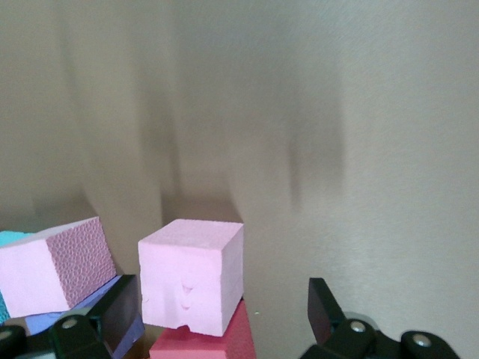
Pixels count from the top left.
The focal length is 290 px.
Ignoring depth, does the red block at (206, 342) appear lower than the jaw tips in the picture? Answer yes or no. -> yes
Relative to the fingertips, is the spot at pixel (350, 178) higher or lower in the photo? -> higher
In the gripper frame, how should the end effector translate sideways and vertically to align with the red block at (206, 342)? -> left 0.5 inches, down 1.8 inches
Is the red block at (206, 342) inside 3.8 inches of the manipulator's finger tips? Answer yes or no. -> yes
